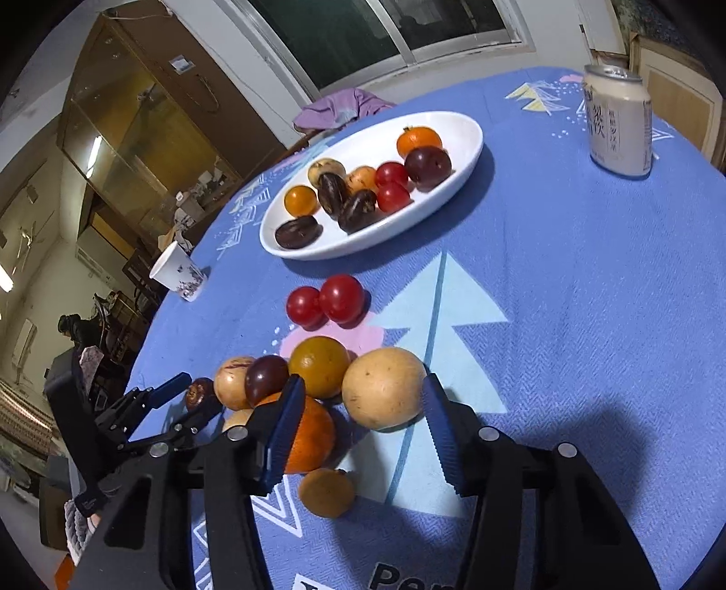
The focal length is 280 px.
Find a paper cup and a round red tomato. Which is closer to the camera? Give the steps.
Paper cup: at (175, 269), depth ≈ 35.1 cm
Round red tomato: at (341, 293), depth ≈ 18.1 cm
Comparison: 18.1 < 35.1
Closer: round red tomato
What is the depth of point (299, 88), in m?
1.105
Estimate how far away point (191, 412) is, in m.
0.183
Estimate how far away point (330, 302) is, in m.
0.183
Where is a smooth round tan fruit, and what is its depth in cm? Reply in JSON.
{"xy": [326, 492], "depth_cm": 11.3}
